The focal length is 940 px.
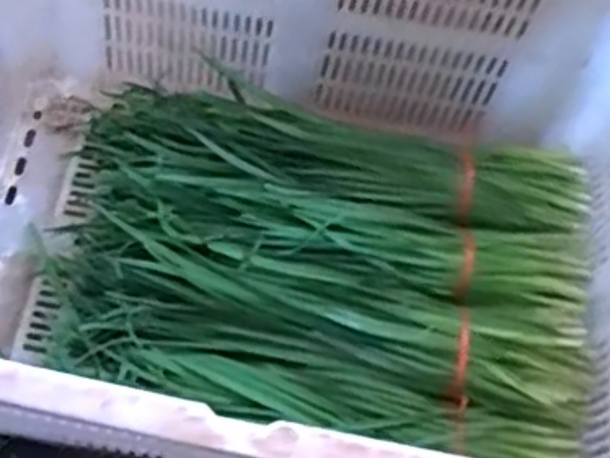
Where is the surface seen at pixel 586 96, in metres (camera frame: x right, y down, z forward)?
(0.266, -0.127, 0.918)

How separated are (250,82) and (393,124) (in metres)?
0.164

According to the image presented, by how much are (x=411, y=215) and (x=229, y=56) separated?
0.245 metres

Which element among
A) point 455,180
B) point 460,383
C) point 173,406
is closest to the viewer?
point 173,406

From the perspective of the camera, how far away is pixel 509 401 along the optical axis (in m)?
0.832

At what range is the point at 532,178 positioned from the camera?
913 mm

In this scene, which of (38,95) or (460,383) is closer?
(460,383)

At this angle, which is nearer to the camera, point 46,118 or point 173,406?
point 173,406

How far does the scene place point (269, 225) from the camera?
0.854 m

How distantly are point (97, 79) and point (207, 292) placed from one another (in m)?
0.308

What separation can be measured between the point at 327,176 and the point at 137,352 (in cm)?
24.4

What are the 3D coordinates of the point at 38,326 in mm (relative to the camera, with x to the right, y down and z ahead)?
(-245, 90, 860)

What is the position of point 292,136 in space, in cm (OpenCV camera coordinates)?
(-1.2, -9.0, 91.0)

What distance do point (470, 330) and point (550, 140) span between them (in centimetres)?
25.1

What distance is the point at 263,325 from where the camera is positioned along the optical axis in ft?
2.733

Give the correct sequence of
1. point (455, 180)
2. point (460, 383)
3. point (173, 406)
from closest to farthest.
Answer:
point (173, 406) < point (460, 383) < point (455, 180)

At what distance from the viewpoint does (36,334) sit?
2.818 ft

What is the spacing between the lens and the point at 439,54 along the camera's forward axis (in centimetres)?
92.7

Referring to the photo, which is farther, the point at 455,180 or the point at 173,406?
the point at 455,180

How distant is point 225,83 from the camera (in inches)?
38.82

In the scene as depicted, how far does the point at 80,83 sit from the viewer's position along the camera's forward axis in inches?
39.09

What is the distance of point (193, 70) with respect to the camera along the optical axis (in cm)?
97.5

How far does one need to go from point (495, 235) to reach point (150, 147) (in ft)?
1.107
